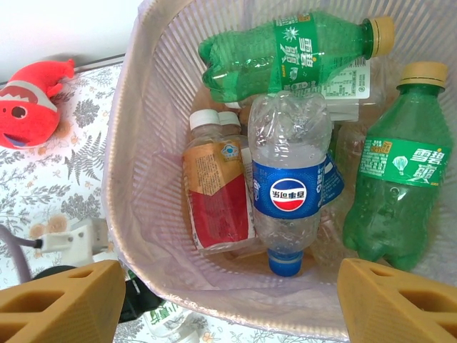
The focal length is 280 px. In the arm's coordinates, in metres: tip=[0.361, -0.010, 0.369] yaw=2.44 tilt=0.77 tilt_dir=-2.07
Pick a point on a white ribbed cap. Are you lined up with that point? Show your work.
White ribbed cap: at (203, 117)
Where the gripper would land if it went straight down: (266, 262)
Error right in the picture ≈ -0.053 m
Error up in the picture ≈ 0.134 m
Picture right, in the arm's axes = (cos(yaw), sin(yaw)) = (cos(2.44), sin(2.44)) = (-0.764, 0.645)
Picture up, in the arm's axes = (-sin(yaw), cos(yaw)) = (-0.645, -0.764)
Move = error right × picture right + error up × picture up = -0.053 × (-0.764, 0.645) + 0.134 × (-0.645, -0.764) = (-0.046, -0.137) m
Target = tip + move = (0.361, -0.010) + (-0.046, -0.137) = (0.315, -0.147) m
Distance to move = √((-0.046)² + (-0.137)²) = 0.145 m
Lined up (within 0.02 m)? 0.145 ≥ 0.02, so no
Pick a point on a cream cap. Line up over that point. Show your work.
Cream cap: at (430, 73)
Where the gripper would land if it went straight down: (266, 262)
Error right in the picture ≈ 0.129 m
Error up in the picture ≈ 0.131 m
Picture right, in the arm's axes = (cos(yaw), sin(yaw)) = (cos(2.44), sin(2.44)) = (-0.764, 0.645)
Picture up, in the arm's axes = (-sin(yaw), cos(yaw)) = (-0.645, -0.764)
Move = error right × picture right + error up × picture up = 0.129 × (-0.764, 0.645) + 0.131 × (-0.645, -0.764) = (-0.183, -0.017) m
Target = tip + move = (0.361, -0.010) + (-0.183, -0.017) = (0.178, -0.027) m
Distance to move = √((-0.183)² + (-0.017)²) = 0.184 m
Already lined up (within 0.02 m)? 0.184 ≥ 0.02, so no
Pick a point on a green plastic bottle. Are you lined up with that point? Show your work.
Green plastic bottle: at (295, 53)
Where the gripper would land if it went straight down: (266, 262)
Error right in the picture ≈ 0.035 m
Error up in the picture ≈ 0.160 m
Picture right, in the arm's axes = (cos(yaw), sin(yaw)) = (cos(2.44), sin(2.44)) = (-0.764, 0.645)
Picture up, in the arm's axes = (-sin(yaw), cos(yaw)) = (-0.645, -0.764)
Move = error right × picture right + error up × picture up = 0.035 × (-0.764, 0.645) + 0.160 × (-0.645, -0.764) = (-0.130, -0.100) m
Target = tip + move = (0.361, -0.010) + (-0.130, -0.100) = (0.231, -0.110) m
Distance to move = √((-0.130)² + (-0.100)²) = 0.164 m
Lined up (within 0.02 m)? 0.164 ≥ 0.02, so no
